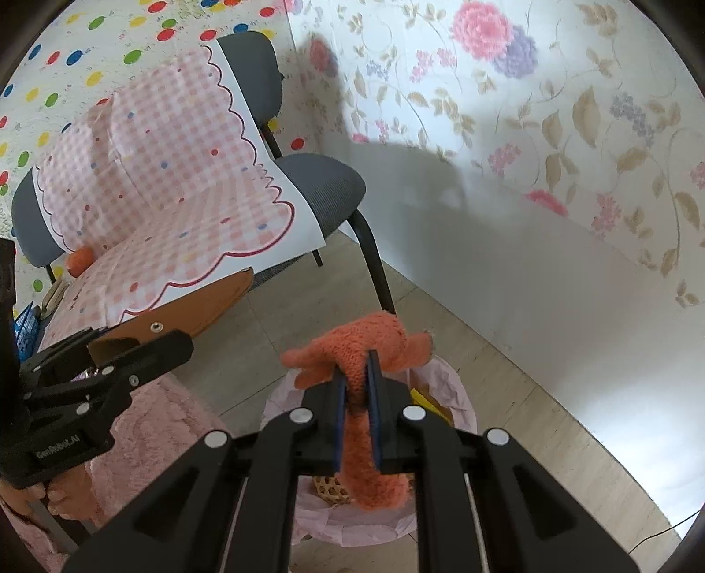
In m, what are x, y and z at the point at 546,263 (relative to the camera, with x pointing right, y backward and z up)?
(0.340, -0.385, 0.060)

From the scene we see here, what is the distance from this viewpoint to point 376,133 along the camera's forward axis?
0.574m

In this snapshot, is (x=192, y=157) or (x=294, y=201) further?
(x=192, y=157)

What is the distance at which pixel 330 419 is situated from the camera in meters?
0.078

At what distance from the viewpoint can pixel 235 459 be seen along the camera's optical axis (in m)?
0.063

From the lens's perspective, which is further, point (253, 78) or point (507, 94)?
point (253, 78)

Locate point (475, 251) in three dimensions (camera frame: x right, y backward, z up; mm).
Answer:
(265, -533, 98)

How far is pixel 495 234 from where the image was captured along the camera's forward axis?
461 mm

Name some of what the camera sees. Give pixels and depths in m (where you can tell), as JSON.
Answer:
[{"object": "grey chair", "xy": [326, 185], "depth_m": 0.315}, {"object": "orange knitted cloth", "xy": [366, 348], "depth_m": 0.115}, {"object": "pink bag", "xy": [445, 388], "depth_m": 0.325}, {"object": "pink checked sheet", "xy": [176, 185], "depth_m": 0.475}, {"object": "fluffy pink rug", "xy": [163, 423], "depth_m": 0.201}, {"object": "small orange ball", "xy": [79, 261]}]

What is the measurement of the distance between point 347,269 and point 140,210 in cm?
67.3

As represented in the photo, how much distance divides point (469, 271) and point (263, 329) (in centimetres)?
61.1

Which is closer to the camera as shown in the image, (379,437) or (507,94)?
(379,437)

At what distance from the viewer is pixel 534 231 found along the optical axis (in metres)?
0.375

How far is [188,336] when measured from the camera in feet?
0.404

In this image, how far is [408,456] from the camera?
65 mm

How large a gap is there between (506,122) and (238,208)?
422 mm

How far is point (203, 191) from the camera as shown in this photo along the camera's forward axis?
19.43 inches

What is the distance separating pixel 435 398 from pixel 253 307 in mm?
715
